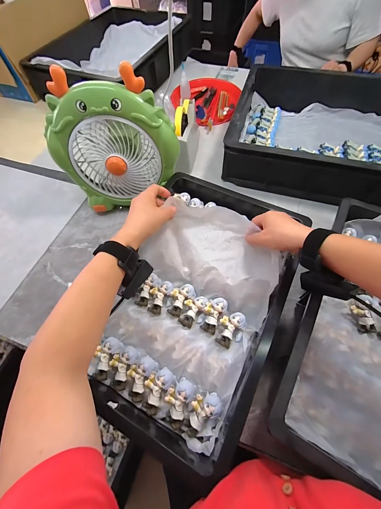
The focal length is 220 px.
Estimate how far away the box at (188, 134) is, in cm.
62.0
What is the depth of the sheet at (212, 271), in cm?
41.3
